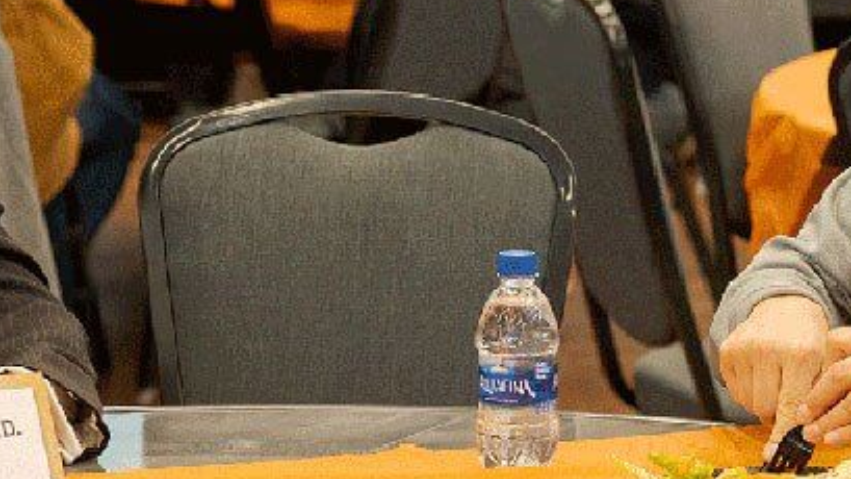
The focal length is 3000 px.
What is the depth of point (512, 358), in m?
2.564
